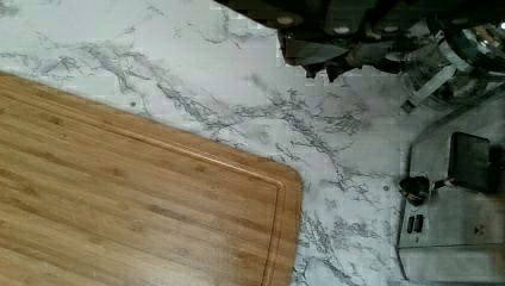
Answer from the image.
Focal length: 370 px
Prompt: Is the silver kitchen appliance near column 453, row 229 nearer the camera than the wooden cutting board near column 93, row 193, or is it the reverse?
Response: the silver kitchen appliance

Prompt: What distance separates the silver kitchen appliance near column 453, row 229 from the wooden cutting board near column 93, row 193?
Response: around 31.7 cm

